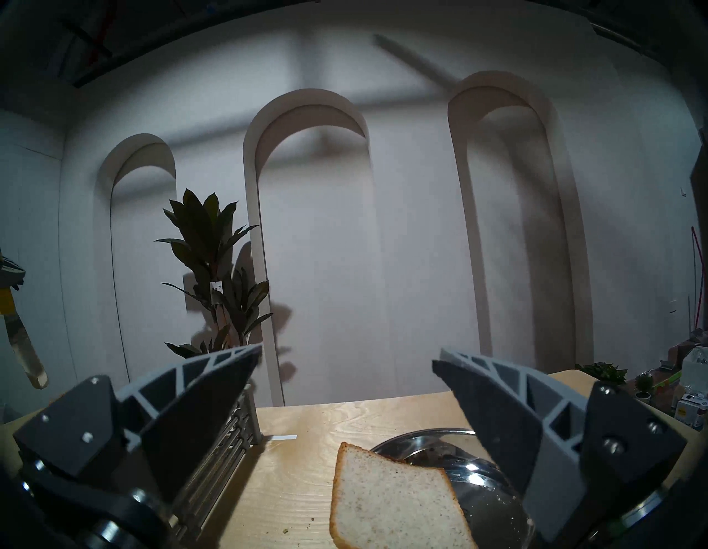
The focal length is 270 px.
Query: Determine the distance from the steel dish @ 493,495 to point 231,530. (Unit: centimetres)
Not visible? Then just say unknown.
Result: 26cm
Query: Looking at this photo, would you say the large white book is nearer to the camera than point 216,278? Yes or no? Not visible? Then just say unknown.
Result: unknown
Query: How far is point 548,88 from where the picture was taken, in centimetres?
Result: 151cm
Query: What is the distance between the camera and point 252,246, in centimetres?
Result: 164cm
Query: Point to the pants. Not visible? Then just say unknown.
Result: unknown
